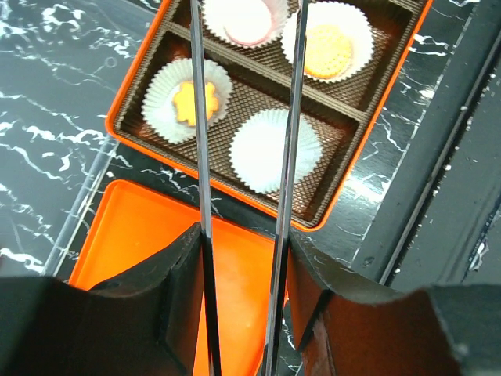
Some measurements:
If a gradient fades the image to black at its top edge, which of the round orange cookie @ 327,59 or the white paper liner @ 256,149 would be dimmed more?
the round orange cookie
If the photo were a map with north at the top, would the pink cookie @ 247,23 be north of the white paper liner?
yes
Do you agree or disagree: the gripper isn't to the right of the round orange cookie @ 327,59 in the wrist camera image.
agree
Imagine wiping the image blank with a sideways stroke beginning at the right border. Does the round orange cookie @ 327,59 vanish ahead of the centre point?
yes
